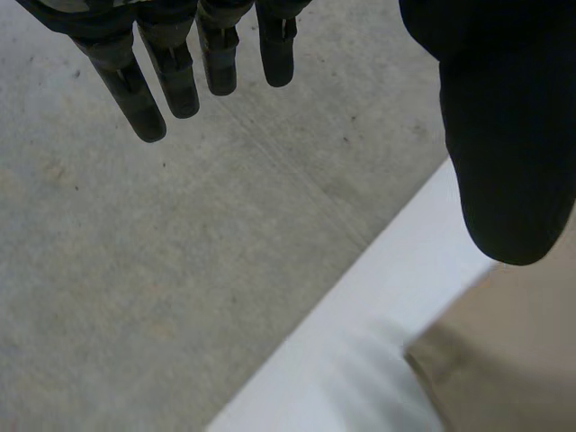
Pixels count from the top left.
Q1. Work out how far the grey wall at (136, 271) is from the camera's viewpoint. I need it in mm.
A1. 506 millimeters

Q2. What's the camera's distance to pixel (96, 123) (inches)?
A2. 19.7 inches

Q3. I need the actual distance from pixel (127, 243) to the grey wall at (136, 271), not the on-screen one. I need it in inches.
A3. 1.7 inches

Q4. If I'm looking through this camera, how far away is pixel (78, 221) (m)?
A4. 0.492 meters

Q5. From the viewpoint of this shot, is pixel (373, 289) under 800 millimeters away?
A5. yes

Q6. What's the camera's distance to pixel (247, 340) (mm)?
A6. 538 millimeters

